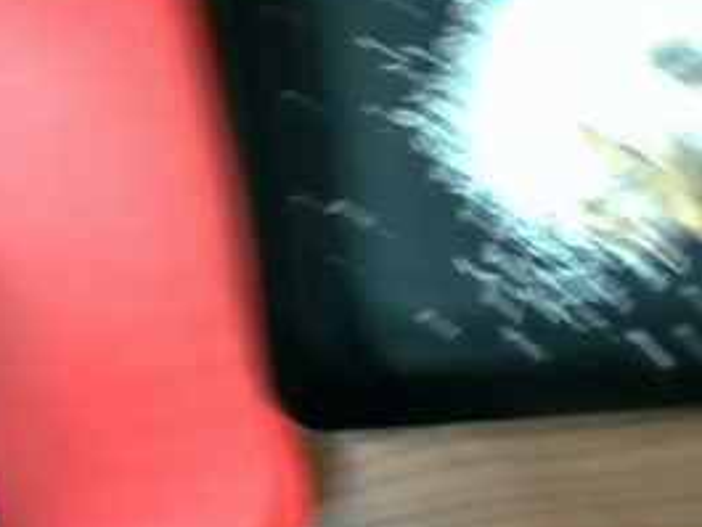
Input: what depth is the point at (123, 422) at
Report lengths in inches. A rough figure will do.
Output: 14 inches or so.
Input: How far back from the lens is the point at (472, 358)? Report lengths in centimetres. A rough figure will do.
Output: Roughly 31 centimetres.
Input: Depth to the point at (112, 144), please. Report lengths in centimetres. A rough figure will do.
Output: Depth: 33 centimetres.
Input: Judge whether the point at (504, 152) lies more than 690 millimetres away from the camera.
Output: No
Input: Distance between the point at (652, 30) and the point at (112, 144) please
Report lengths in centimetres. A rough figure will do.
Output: Roughly 20 centimetres.
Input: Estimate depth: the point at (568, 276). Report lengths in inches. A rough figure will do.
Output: Roughly 12 inches from the viewpoint.
